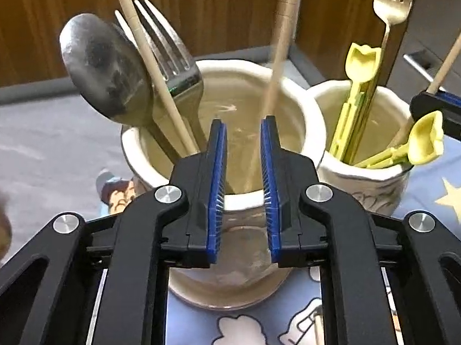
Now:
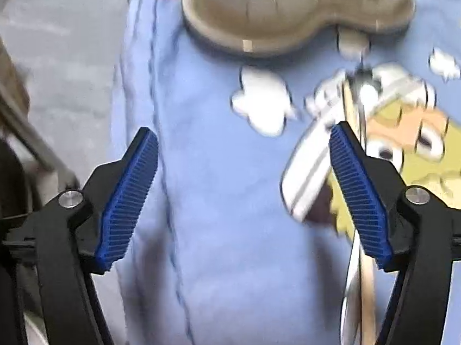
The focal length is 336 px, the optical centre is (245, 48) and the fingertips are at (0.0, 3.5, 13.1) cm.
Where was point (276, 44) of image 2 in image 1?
[249, 299]
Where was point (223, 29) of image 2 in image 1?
[200, 296]
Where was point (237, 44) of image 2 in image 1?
[213, 306]
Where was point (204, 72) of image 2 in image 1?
[187, 320]
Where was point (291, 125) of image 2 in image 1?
out of view
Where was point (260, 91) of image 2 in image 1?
[238, 334]
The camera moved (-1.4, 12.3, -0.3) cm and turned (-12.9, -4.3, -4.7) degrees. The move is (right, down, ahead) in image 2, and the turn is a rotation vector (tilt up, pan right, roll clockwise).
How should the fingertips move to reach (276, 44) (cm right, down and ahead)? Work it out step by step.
In image 1: (249, 299)
Lens distortion: too large to triangulate
Depth by eye ≈ 20.6 cm
Right of the camera = (x − centre x) × depth ÷ focal length = (276 − 245) × 20.6 ÷ 336 = 1.9 cm
Down from the camera = (y − centre y) × depth ÷ focal length = (44 − 48) × 20.6 ÷ 336 = -0.2 cm
From the fingertips = (right, down, depth) − fingertips = (1.9, -0.2, 20.6) − (0.0, 3.5, 13.1) = (1.9, -3.7, 7.5) cm
If I closed now, would that point be between the fingertips? no
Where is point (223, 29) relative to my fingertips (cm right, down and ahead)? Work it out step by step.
In image 1: (200, 296)
Lens distortion: too large to triangulate
Depth by eye ≈ 21.0 cm
Right of the camera = (x − centre x) × depth ÷ focal length = (223 − 245) × 21.0 ÷ 336 = -1.4 cm
Down from the camera = (y − centre y) × depth ÷ focal length = (29 − 48) × 21.0 ÷ 336 = -1.2 cm
From the fingertips = (right, down, depth) − fingertips = (-1.4, -1.2, 21.0) − (0.0, 3.5, 13.1) = (-1.4, -4.7, 7.9) cm
If I closed now, would that point be between the fingertips? no
